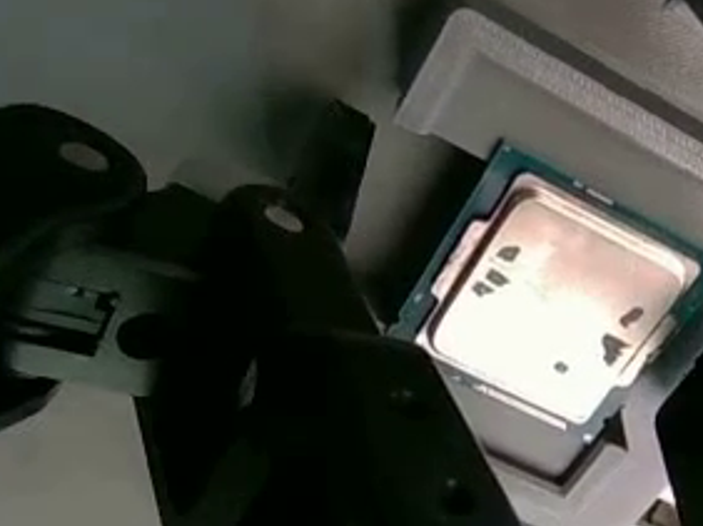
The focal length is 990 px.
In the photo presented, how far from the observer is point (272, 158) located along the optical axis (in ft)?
0.489

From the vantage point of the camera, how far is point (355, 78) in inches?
5.58

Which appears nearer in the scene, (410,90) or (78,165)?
(78,165)

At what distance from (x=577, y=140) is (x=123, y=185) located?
0.061m

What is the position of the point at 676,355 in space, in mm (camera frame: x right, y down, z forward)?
(51, 14, 148)

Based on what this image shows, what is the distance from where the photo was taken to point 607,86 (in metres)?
0.129

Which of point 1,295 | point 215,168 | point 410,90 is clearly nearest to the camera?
point 1,295

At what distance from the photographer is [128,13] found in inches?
5.59

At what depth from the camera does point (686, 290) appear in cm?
13.7

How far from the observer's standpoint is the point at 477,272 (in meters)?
0.139

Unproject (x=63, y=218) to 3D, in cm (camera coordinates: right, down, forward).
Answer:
(-2.7, -0.4, 9.8)

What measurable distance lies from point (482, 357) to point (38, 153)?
2.73 inches

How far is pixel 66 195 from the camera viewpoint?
0.100m

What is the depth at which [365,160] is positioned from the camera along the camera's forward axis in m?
0.142

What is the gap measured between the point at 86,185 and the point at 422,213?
0.196 feet

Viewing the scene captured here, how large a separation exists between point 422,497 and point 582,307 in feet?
0.220

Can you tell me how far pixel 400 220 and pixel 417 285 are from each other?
1.2cm

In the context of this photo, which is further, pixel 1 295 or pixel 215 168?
pixel 215 168

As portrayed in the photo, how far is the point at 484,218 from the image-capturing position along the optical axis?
13.7 centimetres

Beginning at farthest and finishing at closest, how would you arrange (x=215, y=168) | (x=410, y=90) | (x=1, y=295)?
(x=215, y=168) > (x=410, y=90) > (x=1, y=295)

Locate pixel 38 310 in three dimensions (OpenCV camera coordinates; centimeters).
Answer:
(-3.1, 0.5, 10.5)

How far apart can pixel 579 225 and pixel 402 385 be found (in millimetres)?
51

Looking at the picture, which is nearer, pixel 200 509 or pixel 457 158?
pixel 200 509
